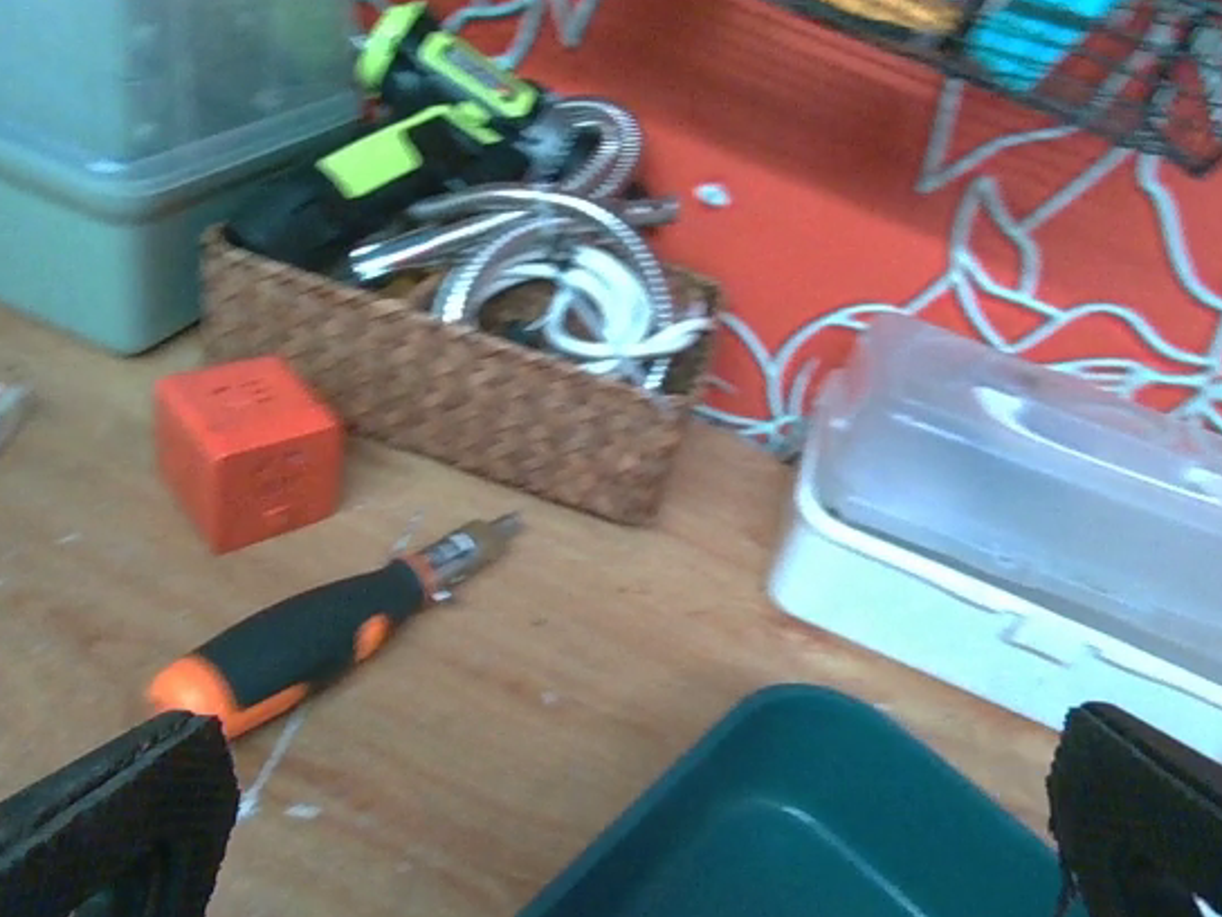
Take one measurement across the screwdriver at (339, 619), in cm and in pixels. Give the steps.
Physical size ≈ 3.3 cm
Endpoints: (321, 588), (364, 659)
Size in the image = √((364 − 321)² + (659 − 588)²) = 83 px
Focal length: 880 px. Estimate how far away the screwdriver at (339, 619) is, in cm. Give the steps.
Depth = focal length × physical size ÷ size in the image = 880 × 3.3 ÷ 83 = 35.0 cm
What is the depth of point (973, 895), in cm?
33.1
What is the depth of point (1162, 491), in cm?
40.3
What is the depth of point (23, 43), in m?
0.378
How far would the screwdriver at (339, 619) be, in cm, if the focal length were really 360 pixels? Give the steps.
Depth = focal length × physical size ÷ size in the image = 360 × 3.3 ÷ 83 = 14.3 cm
